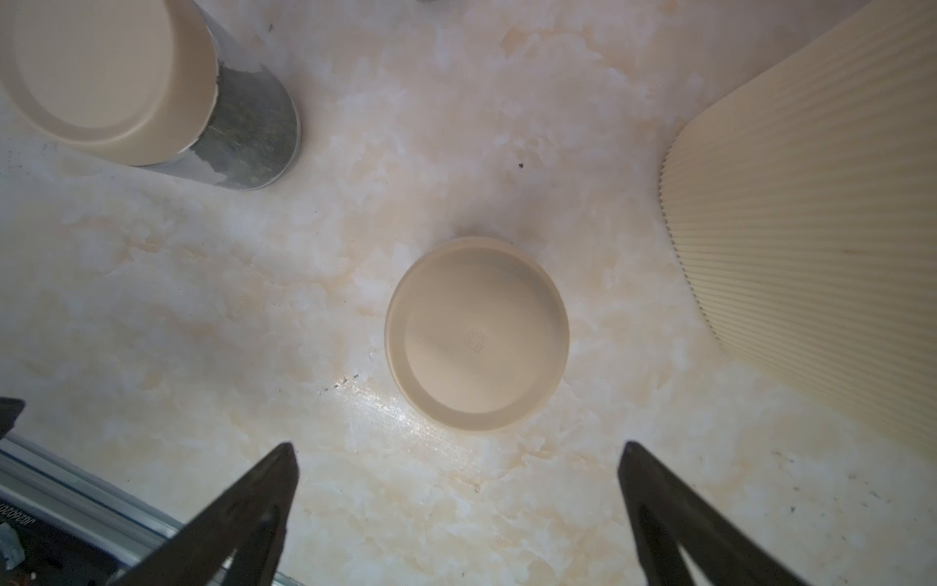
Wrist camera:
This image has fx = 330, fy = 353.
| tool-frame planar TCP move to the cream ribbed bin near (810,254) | right 16.1 cm, up 3.1 cm |
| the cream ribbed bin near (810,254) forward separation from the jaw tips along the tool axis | 7.8 cm |
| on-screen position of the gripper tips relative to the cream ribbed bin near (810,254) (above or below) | below |
